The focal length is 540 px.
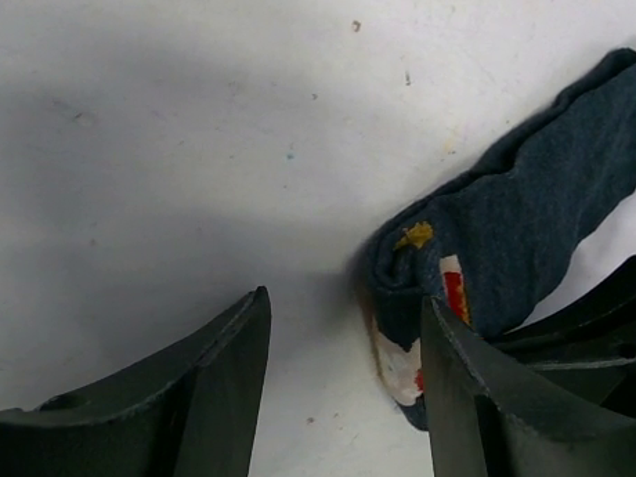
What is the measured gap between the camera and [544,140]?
20.7 centimetres

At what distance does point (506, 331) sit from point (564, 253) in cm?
4.7

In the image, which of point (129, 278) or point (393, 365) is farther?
point (393, 365)

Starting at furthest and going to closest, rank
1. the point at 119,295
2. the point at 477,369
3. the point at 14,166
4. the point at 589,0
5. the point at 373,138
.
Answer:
the point at 589,0 > the point at 373,138 > the point at 119,295 > the point at 14,166 > the point at 477,369

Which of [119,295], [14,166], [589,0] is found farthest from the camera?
[589,0]

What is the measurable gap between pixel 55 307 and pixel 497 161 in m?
0.156

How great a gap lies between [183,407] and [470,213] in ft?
0.428

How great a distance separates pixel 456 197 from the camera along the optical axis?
185mm

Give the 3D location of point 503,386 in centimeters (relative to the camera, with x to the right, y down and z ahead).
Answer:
(2.9, 2.3, 8.3)

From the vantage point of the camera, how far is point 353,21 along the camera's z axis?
0.147m

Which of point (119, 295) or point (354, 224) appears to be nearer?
point (119, 295)

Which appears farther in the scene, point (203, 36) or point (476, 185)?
point (476, 185)

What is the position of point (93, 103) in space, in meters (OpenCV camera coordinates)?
(-0.046, -0.028, 0.115)

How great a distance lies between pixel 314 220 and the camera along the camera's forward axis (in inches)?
6.30

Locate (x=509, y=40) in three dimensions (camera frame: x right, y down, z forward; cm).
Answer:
(6.9, -7.1, 18.9)

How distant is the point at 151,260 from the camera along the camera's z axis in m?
0.133

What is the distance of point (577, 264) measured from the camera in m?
0.277

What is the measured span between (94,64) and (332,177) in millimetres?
70

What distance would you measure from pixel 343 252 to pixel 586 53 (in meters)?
0.145

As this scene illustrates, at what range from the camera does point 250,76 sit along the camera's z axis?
0.440ft

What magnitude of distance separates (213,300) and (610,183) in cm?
20.4

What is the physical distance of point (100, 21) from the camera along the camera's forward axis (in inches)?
4.38

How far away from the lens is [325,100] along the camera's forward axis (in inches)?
5.87
